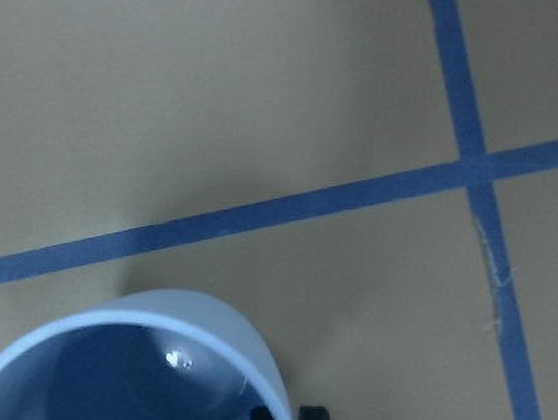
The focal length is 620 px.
### what is distance between the spot at 272,150 and the spot at 131,91
A. 5.8 cm
B. 12.6 cm
C. 8.6 cm
A

### How long would a straight line from the spot at 187,362 to the spot at 426,384 be?
A. 9.2 cm
B. 5.3 cm
C. 3.0 cm
A

### I need to know if the spot at 426,384 is closer than 36 cm to the camera.
A. Yes
B. No
A

### How far is the spot at 187,362 from where the picture was taken?
A. 23.7 cm
B. 11.6 cm
A

### what's the real distance the spot at 41,111 to the spot at 93,138
A. 3.4 cm
B. 2.3 cm
B

### Range to the spot at 93,138?
A. 11.5 cm
B. 23.5 cm
C. 2.8 cm
D. 5.6 cm
B

### Can you tell if the spot at 267,112 is more than 10 cm away from the camera?
A. No
B. Yes
B

